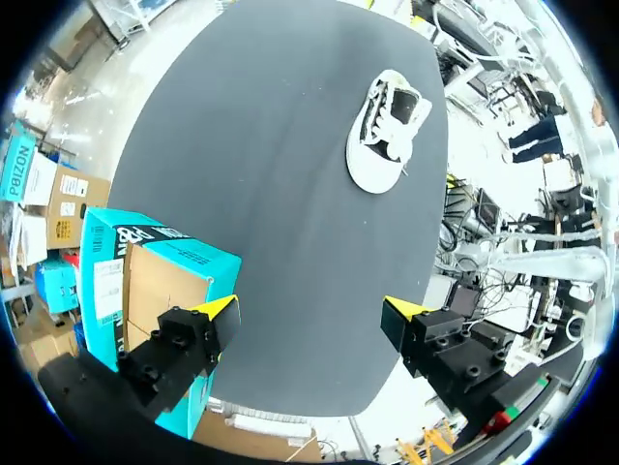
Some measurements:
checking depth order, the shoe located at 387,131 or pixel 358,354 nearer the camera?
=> The shoe located at 387,131
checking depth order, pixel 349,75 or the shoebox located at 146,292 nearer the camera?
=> The shoebox located at 146,292
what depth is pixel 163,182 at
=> 12 in
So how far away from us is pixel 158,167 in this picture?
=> 12 in
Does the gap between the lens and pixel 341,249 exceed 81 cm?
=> No
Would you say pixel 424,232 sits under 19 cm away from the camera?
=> No
